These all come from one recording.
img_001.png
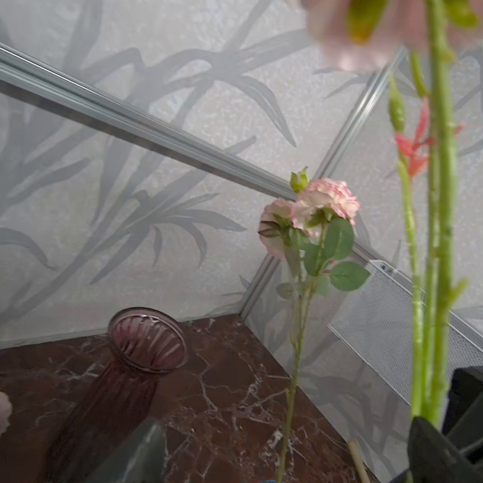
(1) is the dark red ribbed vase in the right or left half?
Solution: left
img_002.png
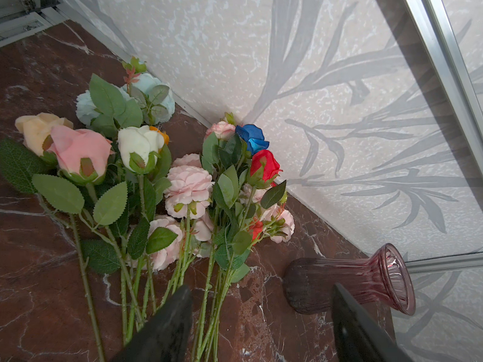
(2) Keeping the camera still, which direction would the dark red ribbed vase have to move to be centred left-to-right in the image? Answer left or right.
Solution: left
